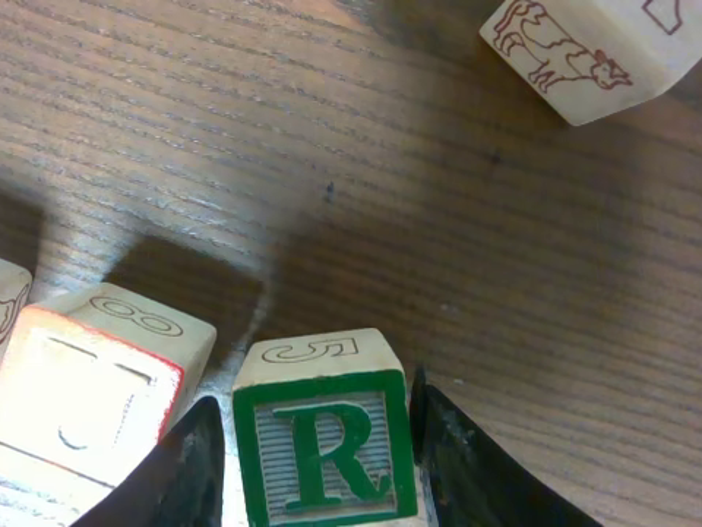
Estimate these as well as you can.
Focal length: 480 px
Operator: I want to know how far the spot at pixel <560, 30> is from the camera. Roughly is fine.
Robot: 9 cm
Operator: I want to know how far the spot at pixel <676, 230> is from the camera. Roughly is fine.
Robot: 12 cm
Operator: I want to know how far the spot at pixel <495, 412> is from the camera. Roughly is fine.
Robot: 12 cm
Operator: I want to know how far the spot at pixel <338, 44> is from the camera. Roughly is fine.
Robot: 11 cm
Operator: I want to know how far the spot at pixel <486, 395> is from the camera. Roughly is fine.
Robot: 12 cm
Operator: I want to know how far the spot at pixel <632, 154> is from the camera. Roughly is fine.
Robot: 11 cm
